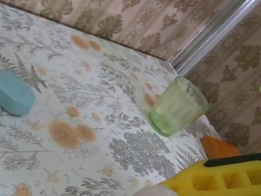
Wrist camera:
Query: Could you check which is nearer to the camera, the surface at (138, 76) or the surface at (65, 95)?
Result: The surface at (65, 95) is closer.
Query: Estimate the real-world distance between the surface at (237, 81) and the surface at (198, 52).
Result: About 13.4 cm apart.
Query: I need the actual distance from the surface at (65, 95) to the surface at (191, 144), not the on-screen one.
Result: Just about 29.7 cm.
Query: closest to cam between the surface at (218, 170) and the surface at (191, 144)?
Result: The closer one is the surface at (218, 170).
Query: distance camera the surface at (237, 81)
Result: Close to 87.4 cm.
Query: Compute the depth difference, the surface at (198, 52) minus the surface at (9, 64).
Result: The gap is 45.4 cm.
